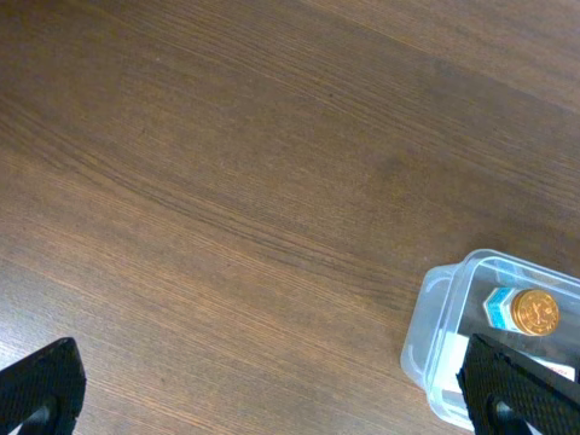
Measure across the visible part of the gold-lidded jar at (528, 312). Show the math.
Real span ≈ 4.2 cm
Edges: (511, 312), (558, 312)
Span in the image = 558 − 511 = 47 px
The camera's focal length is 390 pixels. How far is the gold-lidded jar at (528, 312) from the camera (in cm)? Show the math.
Distance = focal length × real span ÷ span in the image = 390 × 4.2 ÷ 47 = 34.9 cm
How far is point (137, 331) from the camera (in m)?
0.378
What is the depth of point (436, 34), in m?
0.436
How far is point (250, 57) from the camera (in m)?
0.423
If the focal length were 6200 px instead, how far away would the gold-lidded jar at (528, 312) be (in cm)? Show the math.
Distance = focal length × real span ÷ span in the image = 6200 × 4.2 ÷ 47 = 554.0 cm
